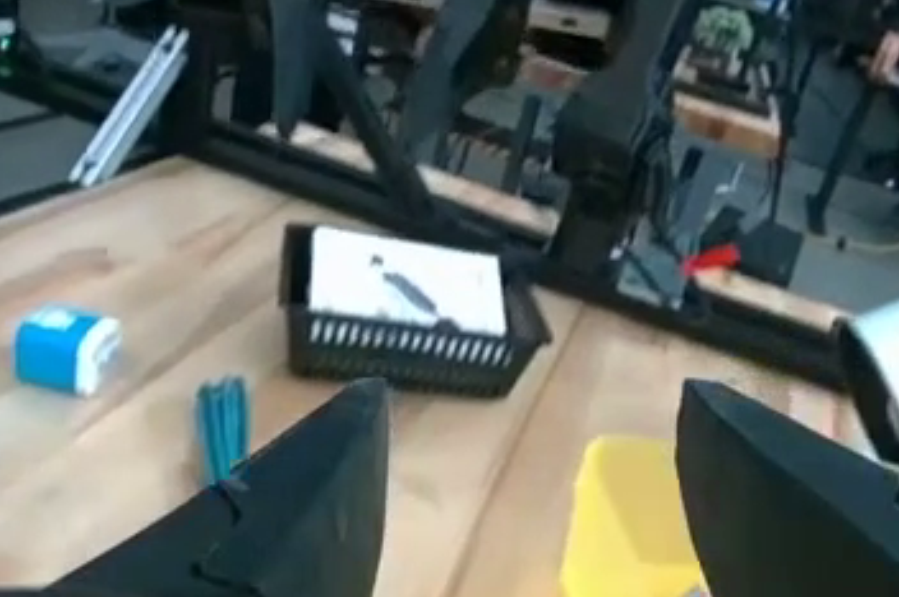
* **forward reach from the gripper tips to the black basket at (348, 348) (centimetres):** 32.1
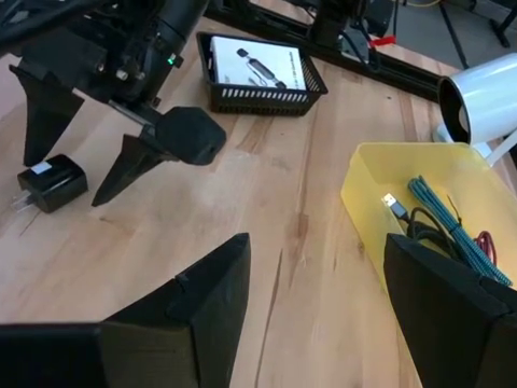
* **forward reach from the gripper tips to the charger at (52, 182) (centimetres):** 17.0
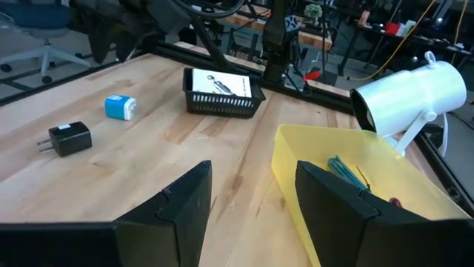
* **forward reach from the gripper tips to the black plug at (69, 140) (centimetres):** 18.4
